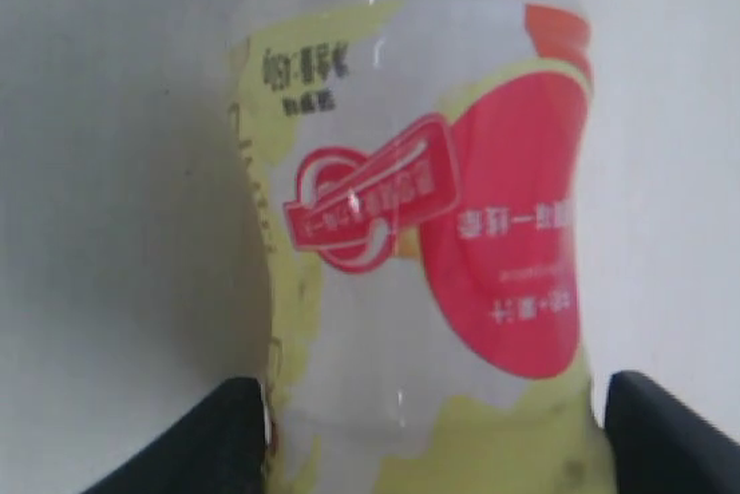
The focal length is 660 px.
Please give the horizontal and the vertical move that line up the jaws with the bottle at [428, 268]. 0.001 m left and 0.037 m up, roughly.
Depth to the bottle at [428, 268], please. The depth is 0.095 m.
